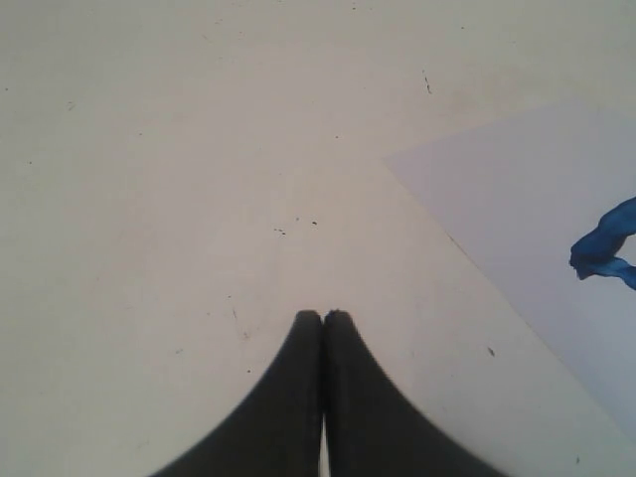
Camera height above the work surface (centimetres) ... 22.9
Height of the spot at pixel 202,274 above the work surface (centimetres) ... 0.0
